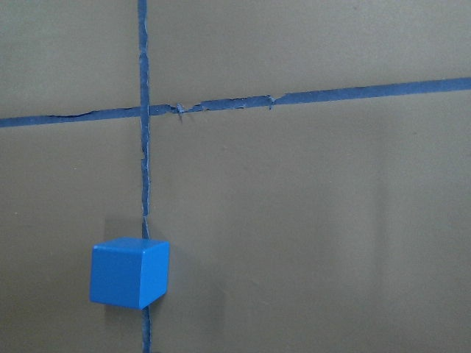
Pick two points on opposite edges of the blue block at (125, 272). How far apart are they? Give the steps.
Actual span: about 6.7 cm
Endpoints: (91, 270), (167, 275)
Span in the image = sqrt((167 - 91)^2 + (275 - 270)^2) = 76 px
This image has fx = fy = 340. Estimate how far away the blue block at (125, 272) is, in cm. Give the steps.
Distance from the camera = focal length * actual span / span in the image = 340 * 6.7 / 76 = 30.0 cm
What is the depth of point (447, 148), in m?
0.28
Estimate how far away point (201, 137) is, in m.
0.33
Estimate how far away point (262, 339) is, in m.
0.31
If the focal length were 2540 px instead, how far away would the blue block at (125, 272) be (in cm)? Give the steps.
Distance from the camera = focal length * actual span / span in the image = 2540 * 6.7 / 76 = 223.9 cm
